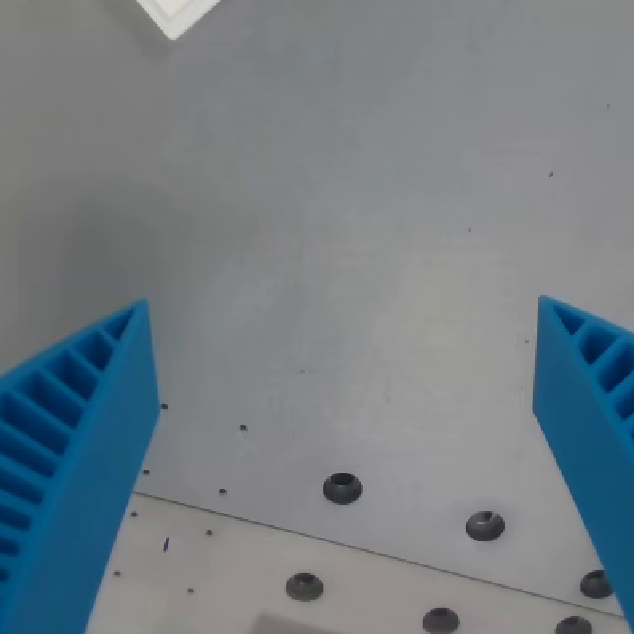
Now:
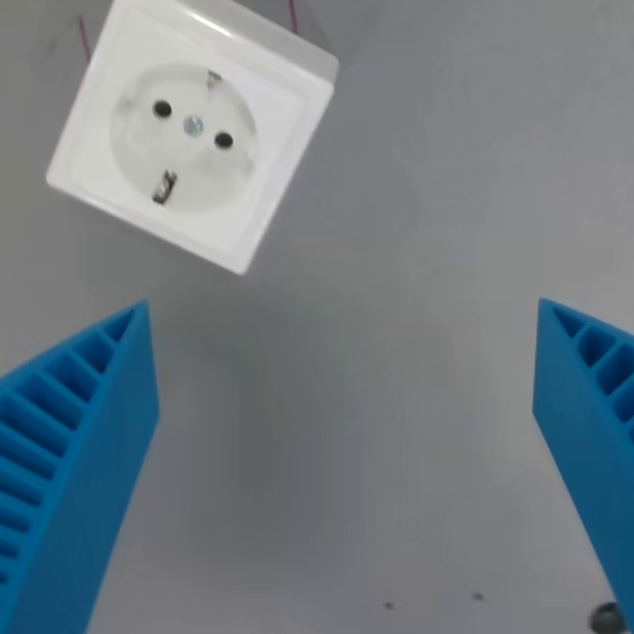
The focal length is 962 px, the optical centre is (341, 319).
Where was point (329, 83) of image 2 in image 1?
out of view
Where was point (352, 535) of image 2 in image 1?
[161, 333]
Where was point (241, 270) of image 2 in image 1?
[174, 35]
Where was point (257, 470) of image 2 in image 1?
[103, 241]
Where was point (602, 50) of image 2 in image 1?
[530, 3]
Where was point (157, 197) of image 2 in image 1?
out of view
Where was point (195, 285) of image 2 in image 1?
[119, 49]
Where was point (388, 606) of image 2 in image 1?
[166, 409]
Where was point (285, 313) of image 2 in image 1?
[186, 110]
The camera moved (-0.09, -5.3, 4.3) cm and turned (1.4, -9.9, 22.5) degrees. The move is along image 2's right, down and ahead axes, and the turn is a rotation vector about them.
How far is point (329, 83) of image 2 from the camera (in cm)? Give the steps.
In image 1: out of view, so can't triangulate
Depth by eye ≈ 25.8 cm
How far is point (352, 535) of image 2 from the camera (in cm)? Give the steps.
In image 1: (161, 333)
Lens distortion: small
With the camera's turn undone = (161, 333) rotated by (-1.4, 9.9, -22.5) degrees = (348, 390)
Parallax in y = 390 - 535 = -145 px
Pixels from centre = 390 - 319 = 71 px
Depth = (focal length * move down - pixels from centre * move ahead) / parallax = (962 * (-5.3) - 71 * 4.3) / (-145) = (-5098.6 - 305.3) / (-145) = -5403.9 / (-145) = 37.3 cm
